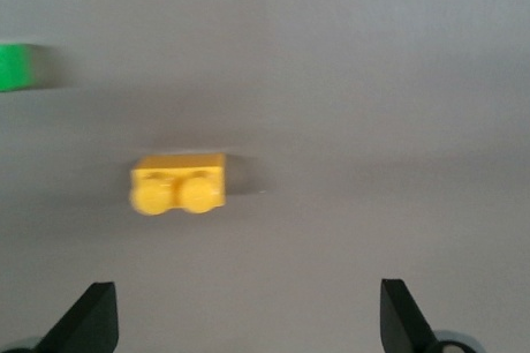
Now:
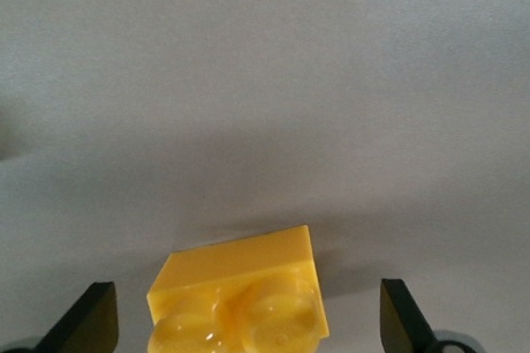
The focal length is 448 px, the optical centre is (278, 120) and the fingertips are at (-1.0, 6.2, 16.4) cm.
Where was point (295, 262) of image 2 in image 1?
[213, 167]
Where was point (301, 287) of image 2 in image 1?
[213, 178]
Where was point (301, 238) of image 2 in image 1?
[219, 157]
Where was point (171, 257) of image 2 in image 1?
[146, 157]
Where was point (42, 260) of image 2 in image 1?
[73, 147]
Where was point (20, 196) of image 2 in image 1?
[68, 108]
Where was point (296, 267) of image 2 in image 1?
[213, 169]
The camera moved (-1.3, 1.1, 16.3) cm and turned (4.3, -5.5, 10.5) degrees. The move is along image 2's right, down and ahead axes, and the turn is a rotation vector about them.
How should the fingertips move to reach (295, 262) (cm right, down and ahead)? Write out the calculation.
In image 1: (213, 167)
Lens distortion: small
Without the rotation = (213, 167) rotated by (-4.3, 5.5, -10.5) degrees = (268, 208)
Disparity in y = 208 - 262 = -54 px
Pixels from centre = 208 - 120 = 88 px
Depth = (focal length * move down - pixels from centre * move ahead) / disparity = (448 * 1.1 - 88 * 16.3) / (-54) = (492.8 - 1434.4) / (-54) = -941.6 / (-54) = 17.4 cm
Right of the camera = (x - centre x) * depth / focal length = (295 - 278) * 17.4 / 448 = 0.7 cm
Down from the camera = (y - centre y) * depth / focal length = (262 - 120) * 17.4 / 448 = 5.5 cm
From the fingertips = (right, down, depth) - fingertips = (0.7, 5.5, 17.4) - (-1.0, 6.2, 16.4) = (1.7, -0.7, 1.0) cm
Is that point where the fingertips would close? maybe
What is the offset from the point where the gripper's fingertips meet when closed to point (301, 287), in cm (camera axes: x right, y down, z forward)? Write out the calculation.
In image 1: (213, 178)
Lens distortion: small
Without the rotation = (213, 178) rotated by (-4.3, 5.5, -10.5) degrees = (270, 219)
Disparity in y = 219 - 287 = -68 px
Pixels from centre = 219 - 120 = 99 px
Depth = (focal length * move down - pixels from centre * move ahead) / disparity = (448 * 1.1 - 99 * 16.3) / (-68) = (492.8 - 1613.7) / (-68) = -1120.9 / (-68) = 16.5 cm
Right of the camera = (x - centre x) * depth / focal length = (301 - 278) * 16.5 / 448 = 0.8 cm
Down from the camera = (y - centre y) * depth / focal length = (287 - 120) * 16.5 / 448 = 6.2 cm
From the fingertips = (right, down, depth) - fingertips = (0.8, 6.2, 16.5) - (-1.0, 6.2, 16.4) = (1.8, 0.0, 0.1) cm
Is that point where the fingertips would close? yes
